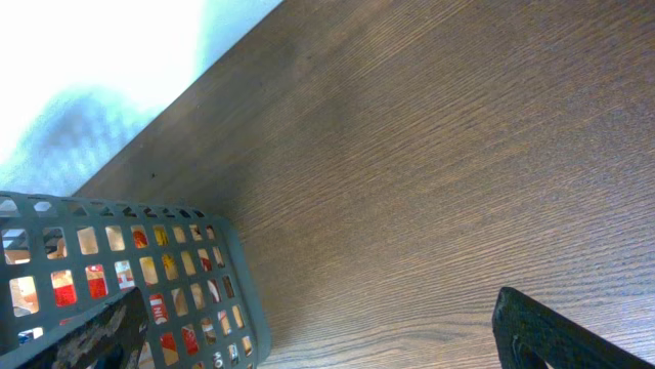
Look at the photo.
[INFO] the basket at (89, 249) fingertip range: 0.267 m
